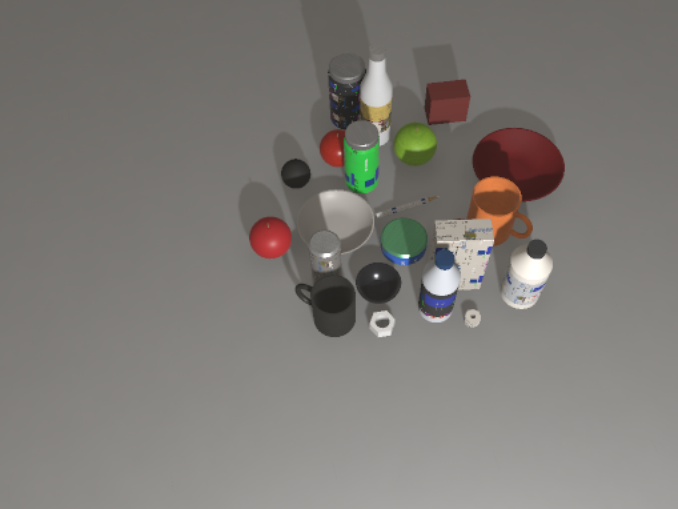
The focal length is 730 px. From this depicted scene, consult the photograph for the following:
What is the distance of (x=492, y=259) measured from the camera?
1317 millimetres

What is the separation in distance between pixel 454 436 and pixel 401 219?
40.1cm

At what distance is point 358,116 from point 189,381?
0.613 m

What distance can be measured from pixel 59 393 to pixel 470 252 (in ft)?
2.364

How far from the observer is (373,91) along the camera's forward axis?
52.28 inches

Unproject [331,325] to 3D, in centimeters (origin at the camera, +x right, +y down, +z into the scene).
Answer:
(-1.3, 11.9, 120.7)

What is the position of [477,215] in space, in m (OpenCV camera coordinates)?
(0.244, -0.069, 1.272)

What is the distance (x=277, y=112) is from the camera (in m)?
1.507

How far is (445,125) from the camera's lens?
147.8 cm

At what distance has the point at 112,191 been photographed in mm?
1417

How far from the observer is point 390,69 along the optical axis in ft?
5.115

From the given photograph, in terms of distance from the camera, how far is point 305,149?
145.6 centimetres

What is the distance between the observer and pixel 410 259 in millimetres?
1295

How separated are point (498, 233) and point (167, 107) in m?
0.734

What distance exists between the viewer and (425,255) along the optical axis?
132.6cm

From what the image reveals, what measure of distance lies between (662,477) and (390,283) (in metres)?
0.536

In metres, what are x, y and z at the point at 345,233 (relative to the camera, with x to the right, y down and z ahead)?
(0.013, -0.038, 1.349)
